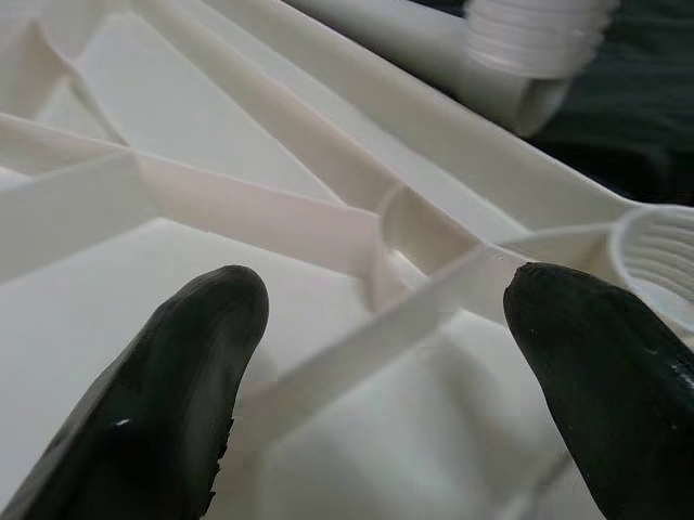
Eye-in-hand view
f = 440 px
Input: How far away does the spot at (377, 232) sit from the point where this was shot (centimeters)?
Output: 14.8
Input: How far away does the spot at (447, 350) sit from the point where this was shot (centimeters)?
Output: 13.4
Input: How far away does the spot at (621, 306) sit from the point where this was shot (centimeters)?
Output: 7.0
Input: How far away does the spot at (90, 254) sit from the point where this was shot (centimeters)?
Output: 15.4
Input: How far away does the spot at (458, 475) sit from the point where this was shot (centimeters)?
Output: 11.1
